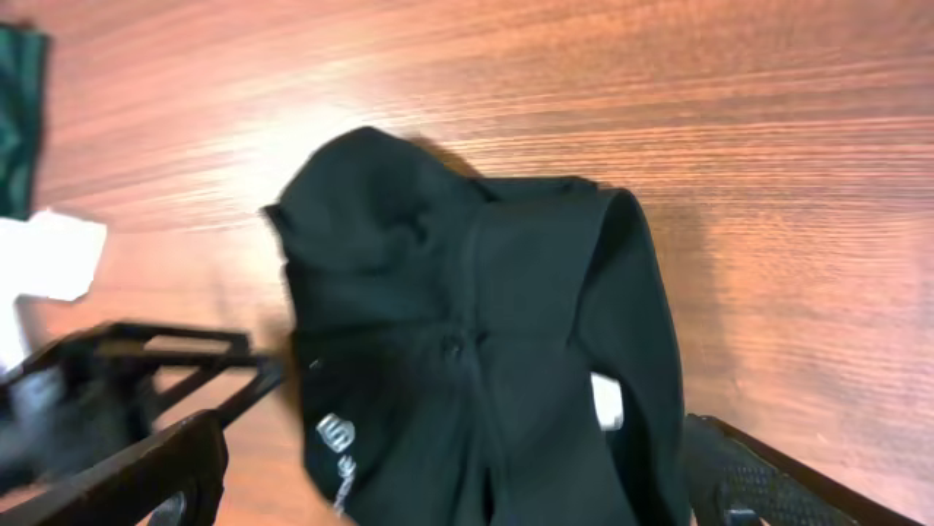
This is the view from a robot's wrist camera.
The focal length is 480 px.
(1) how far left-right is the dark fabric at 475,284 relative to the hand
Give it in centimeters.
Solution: Right: 0.6 centimetres.
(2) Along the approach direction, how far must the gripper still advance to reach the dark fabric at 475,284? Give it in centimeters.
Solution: Approximately 16.0 centimetres.
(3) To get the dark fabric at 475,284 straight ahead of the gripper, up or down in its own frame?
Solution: Down.
